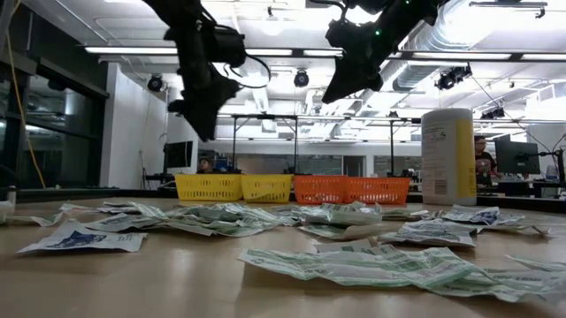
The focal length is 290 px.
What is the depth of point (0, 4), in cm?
39.9
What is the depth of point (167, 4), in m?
0.516
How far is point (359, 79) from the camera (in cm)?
46.6
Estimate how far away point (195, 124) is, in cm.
56.6
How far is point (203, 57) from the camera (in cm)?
54.7
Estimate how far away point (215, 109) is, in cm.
55.1
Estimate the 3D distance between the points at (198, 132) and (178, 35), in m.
0.183
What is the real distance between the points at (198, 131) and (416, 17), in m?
0.424
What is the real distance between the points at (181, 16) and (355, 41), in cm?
32.9
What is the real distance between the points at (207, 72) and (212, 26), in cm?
9.3
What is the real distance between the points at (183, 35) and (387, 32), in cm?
35.8
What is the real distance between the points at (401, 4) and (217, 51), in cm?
33.4
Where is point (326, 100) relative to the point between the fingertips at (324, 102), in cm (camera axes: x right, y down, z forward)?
0.3, -0.1, -0.9
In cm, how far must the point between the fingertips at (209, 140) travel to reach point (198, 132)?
2.5
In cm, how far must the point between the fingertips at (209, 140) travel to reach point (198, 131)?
2.7
